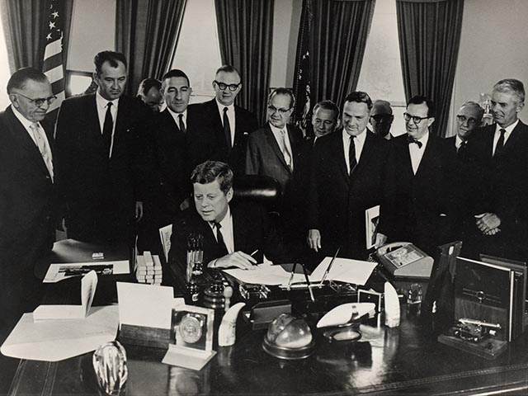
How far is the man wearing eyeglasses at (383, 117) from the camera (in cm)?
412.5
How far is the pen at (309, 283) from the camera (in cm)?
185.2
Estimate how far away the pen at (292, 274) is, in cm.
193.9
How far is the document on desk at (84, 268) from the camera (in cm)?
212.1
